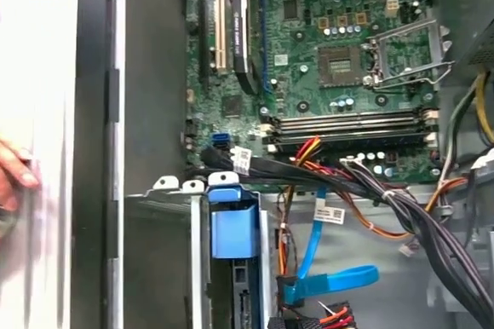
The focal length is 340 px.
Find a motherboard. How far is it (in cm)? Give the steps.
Location: (286, 70)
Opposite edges: (187, 89), (435, 89)
Size in the image = 435 - 187 = 248 px
Real size: about 24.4 cm
Distance from the camera = focal length * real size / size in the image = 340 * 24.4 / 248 = 33.5 cm
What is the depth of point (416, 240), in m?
0.310
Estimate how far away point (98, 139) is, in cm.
18.5
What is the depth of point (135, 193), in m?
0.210
